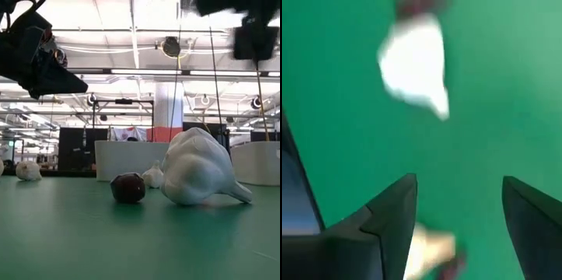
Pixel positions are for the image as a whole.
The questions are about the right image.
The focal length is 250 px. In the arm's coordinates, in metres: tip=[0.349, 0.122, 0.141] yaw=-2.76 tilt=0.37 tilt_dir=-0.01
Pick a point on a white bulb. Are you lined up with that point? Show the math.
White bulb: at (414, 66)
Spot straight below the gripper: (499, 130)
Offset right in the picture ≈ -0.068 m
Offset up in the picture ≈ 0.057 m
Picture right, in the arm's axes = (cos(yaw), sin(yaw)) = (cos(-2.76), sin(-2.76)) = (-0.928, -0.372)
Picture up, in the arm's axes = (-sin(yaw), cos(yaw)) = (0.372, -0.928)
Move = offset right × picture right + offset up × picture up = -0.068 × (-0.928, -0.372) + 0.057 × (0.372, -0.928) = (0.084, -0.028) m
Goal = tip + move = (0.349, 0.122) + (0.084, -0.028) = (0.433, 0.094) m
Length of the move = √(0.084² + (-0.028)²) = 0.089 m
Lined up (within 0.02 m)? 0.089 ≥ 0.02, so no
